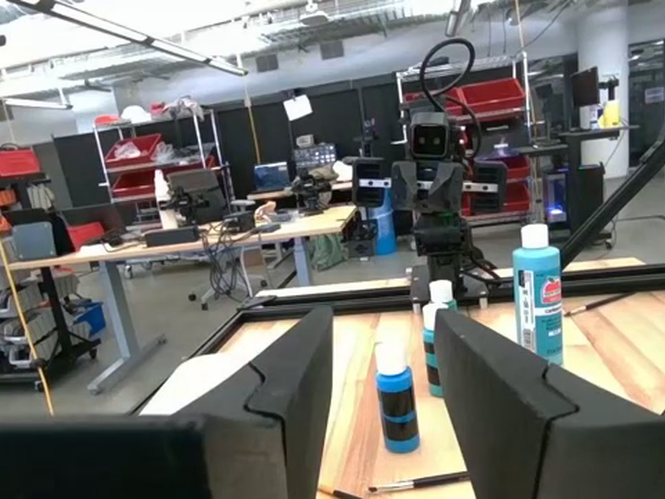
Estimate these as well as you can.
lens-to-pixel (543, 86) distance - 4.31 meters
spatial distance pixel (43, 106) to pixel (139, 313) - 2.82 meters
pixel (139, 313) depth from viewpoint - 3.83 meters
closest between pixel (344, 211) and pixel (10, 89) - pixel (344, 211)
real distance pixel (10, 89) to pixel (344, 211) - 4.50 meters
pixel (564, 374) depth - 0.07 meters
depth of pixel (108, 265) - 2.74 meters
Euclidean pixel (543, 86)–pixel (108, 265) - 4.12 meters
